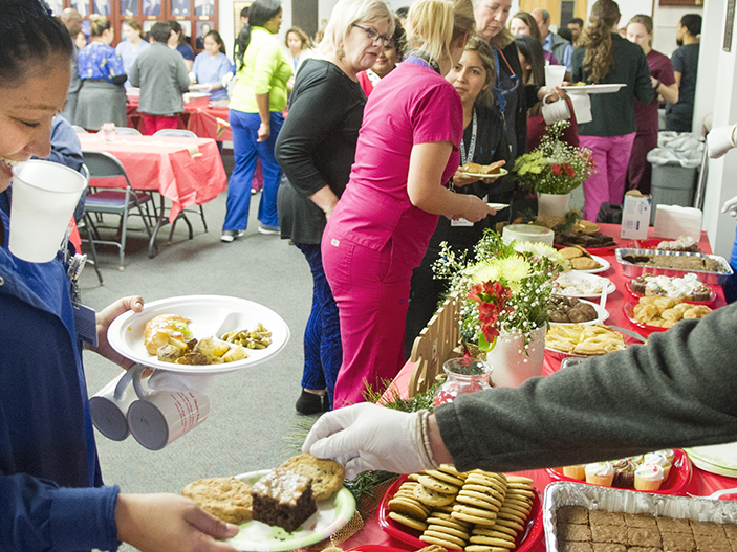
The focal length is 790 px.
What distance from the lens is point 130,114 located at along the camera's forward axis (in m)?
8.52

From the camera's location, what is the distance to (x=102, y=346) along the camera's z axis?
1.49 metres

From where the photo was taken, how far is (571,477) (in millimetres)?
1507

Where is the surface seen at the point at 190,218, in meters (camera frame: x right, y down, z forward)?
(-1.55, -0.50, 6.85)

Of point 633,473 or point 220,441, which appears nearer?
point 633,473

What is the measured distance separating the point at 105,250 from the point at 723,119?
4215 mm

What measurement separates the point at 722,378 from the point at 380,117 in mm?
1586

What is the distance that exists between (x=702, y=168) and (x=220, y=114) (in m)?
4.86

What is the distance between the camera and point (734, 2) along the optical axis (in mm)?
4563

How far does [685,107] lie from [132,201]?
16.0ft

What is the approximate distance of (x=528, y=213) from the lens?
3292mm

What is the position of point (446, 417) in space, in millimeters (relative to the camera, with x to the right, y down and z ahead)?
(109, 198, 1128)

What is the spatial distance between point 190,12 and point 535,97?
290 inches

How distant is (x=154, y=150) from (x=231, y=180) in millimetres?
694

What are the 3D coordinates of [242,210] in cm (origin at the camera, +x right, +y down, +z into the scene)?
(-95, -50, 593)

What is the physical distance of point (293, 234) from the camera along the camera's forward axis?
9.80ft

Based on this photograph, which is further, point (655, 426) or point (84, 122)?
point (84, 122)

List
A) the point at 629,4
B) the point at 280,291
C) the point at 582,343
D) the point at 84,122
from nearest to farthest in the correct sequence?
the point at 582,343 → the point at 280,291 → the point at 84,122 → the point at 629,4

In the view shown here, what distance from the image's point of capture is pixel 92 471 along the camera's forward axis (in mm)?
1269

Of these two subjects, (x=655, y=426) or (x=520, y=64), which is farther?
(x=520, y=64)

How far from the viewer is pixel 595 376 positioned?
1068mm

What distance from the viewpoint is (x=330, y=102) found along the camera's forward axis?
2719 millimetres

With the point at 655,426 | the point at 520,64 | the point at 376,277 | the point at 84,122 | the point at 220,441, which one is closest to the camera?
the point at 655,426
